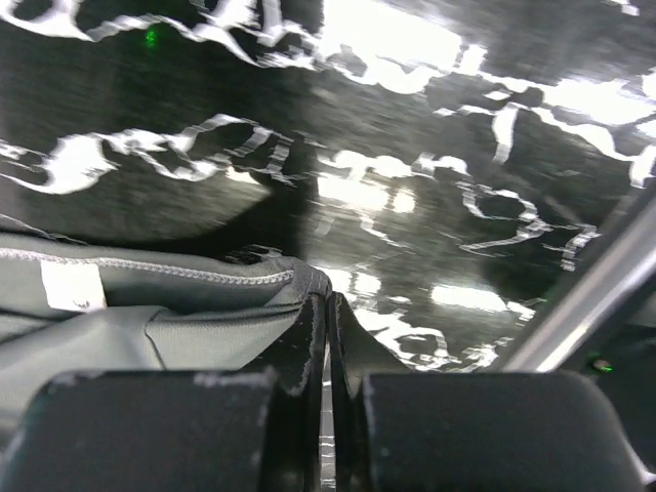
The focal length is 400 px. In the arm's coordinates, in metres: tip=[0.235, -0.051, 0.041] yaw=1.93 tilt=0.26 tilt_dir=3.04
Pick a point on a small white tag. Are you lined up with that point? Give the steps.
Small white tag: at (74, 285)
Spot straight below the gripper: (318, 245)
Offset right in the image ~ -0.106 m
Offset up in the image ~ -0.009 m
Image right, in the arm's axes = (cos(yaw), sin(yaw)) = (cos(1.93), sin(1.93)) = (-0.352, 0.936)
Image up, in the arm's axes = (-sin(yaw), cos(yaw)) = (-0.936, -0.352)
Move = offset right * image right + offset up * image up = -0.106 * (-0.352, 0.936) + (-0.009) * (-0.936, -0.352) = (0.046, -0.096) m
Goal = tip + move = (0.235, -0.051) + (0.046, -0.096) = (0.281, -0.147) m
Length of the move = sqrt(0.046**2 + (-0.096)**2) = 0.106 m
Lined up (within 0.02 m)? 0.106 >= 0.02, so no
